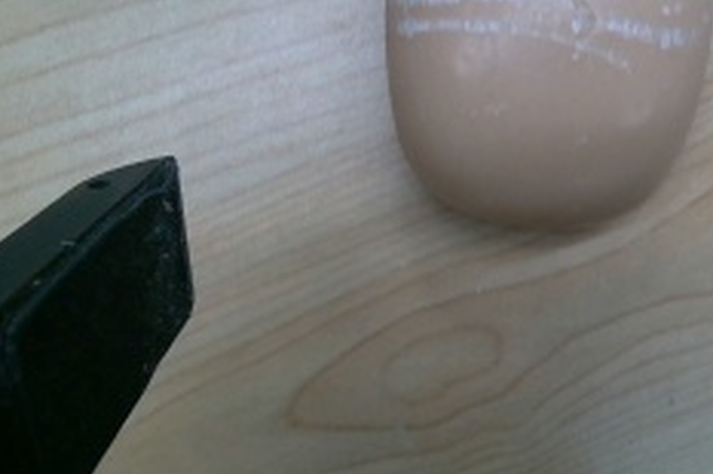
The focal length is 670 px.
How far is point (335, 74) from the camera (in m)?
0.134
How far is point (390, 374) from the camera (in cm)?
13.3
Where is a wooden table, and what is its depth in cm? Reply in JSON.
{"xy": [252, 35], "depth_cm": 13.5}
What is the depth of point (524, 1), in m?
0.107
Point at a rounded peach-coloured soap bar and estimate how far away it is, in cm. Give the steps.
Position in the image: (555, 4)
Edges: (387, 16), (711, 16)
Size in pixels = 711 - 387 = 324 px
True size ≈ 5.5 cm
Distance = focal length * true size / size in pixels = 670 * 5.5 / 324 = 11.4 cm
